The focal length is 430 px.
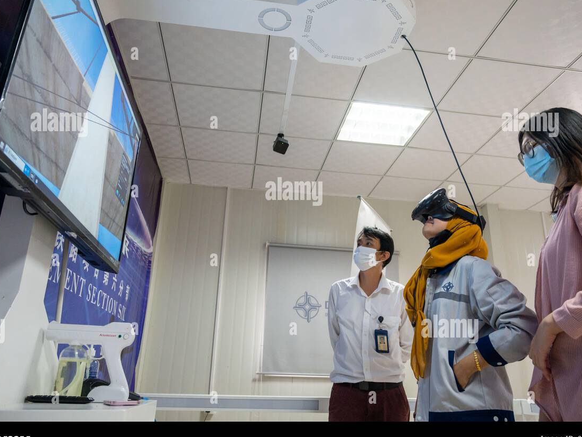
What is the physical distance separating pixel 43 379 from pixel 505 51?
3083 mm

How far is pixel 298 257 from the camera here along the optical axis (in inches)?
186

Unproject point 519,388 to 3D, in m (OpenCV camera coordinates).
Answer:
(2.41, 1.79, 4.50)

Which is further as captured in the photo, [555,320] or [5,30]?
[5,30]

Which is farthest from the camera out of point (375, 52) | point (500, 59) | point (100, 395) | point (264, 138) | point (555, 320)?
point (264, 138)

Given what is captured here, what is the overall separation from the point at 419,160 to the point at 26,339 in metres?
3.71

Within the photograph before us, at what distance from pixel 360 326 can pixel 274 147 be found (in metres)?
1.62

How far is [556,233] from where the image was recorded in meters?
1.25

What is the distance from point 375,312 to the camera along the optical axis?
278 centimetres

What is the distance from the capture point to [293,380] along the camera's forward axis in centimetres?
430

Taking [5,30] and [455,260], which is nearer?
[5,30]

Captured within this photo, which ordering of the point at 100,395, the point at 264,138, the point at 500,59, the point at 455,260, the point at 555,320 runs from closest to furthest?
the point at 555,320, the point at 100,395, the point at 455,260, the point at 500,59, the point at 264,138

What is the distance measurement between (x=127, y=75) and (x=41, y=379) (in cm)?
240

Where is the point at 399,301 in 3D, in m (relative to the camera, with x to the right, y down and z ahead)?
(0.73, 0.56, 2.87)

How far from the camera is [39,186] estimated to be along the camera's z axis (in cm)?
112

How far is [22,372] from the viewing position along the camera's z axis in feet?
3.98

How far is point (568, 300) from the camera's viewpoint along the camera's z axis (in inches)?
42.2

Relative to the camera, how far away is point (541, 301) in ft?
4.22

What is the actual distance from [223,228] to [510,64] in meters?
3.11

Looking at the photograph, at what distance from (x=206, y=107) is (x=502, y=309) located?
2.78 metres

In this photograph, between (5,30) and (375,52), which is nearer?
(5,30)

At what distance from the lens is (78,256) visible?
85.7 inches

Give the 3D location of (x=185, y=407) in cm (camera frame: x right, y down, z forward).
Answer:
(-60, 107, 242)
